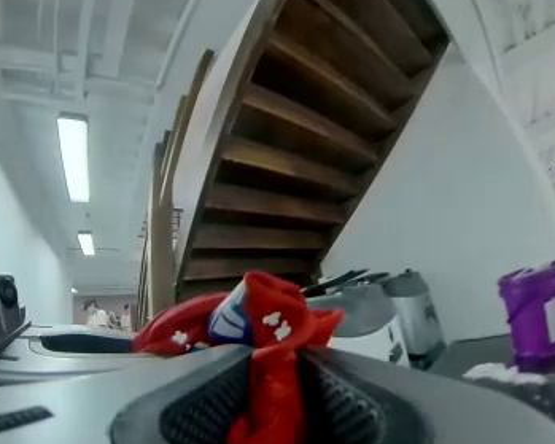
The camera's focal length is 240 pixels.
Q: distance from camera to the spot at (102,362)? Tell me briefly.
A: 0.09 m, roughly.
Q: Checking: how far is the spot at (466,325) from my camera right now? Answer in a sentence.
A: The spot at (466,325) sits about 1.17 m away.
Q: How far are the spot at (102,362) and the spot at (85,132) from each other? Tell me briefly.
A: Estimated: 1.81 m.
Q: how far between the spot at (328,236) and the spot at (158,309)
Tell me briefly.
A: Approximately 1.43 m.
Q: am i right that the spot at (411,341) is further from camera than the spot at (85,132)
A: No
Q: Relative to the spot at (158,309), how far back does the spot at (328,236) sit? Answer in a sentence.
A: It's 0.72 m farther away.
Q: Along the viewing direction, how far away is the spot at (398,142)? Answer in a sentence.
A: The camera is 1.61 m from the spot at (398,142).
